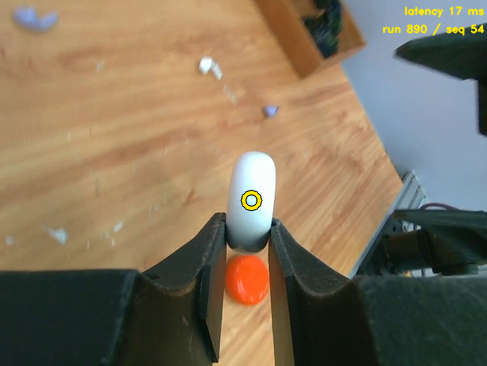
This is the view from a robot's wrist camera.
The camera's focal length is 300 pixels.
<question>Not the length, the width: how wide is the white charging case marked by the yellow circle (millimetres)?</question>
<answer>It's about 19 millimeters across.</answer>
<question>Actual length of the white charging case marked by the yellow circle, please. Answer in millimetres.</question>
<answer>Approximately 45 millimeters.</answer>
